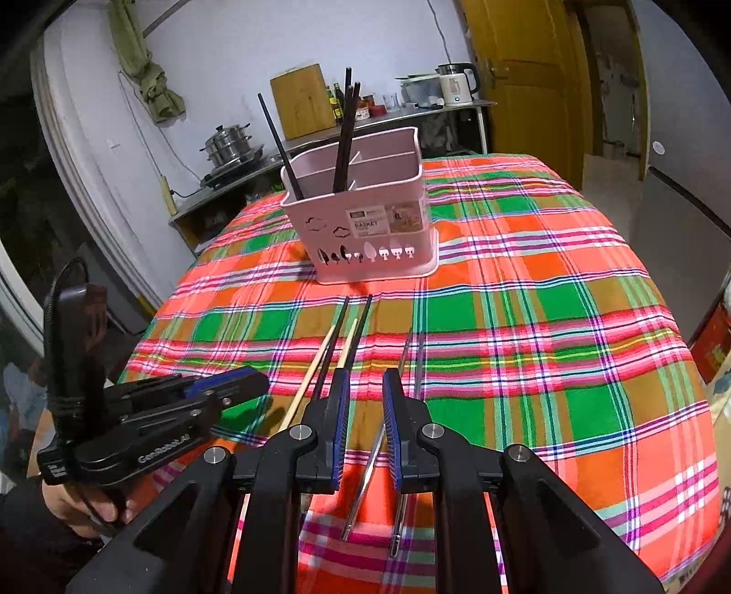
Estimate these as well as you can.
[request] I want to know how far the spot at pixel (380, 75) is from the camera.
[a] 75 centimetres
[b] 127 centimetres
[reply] [b] 127 centimetres
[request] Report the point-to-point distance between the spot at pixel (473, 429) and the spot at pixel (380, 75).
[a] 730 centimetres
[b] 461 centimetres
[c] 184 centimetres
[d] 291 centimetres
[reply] [c] 184 centimetres
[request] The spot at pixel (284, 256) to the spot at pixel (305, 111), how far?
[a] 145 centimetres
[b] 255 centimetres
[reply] [a] 145 centimetres
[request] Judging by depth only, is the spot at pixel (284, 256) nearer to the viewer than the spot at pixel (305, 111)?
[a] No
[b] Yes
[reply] [b] Yes
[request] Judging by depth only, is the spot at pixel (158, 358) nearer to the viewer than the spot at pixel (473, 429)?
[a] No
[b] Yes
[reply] [a] No
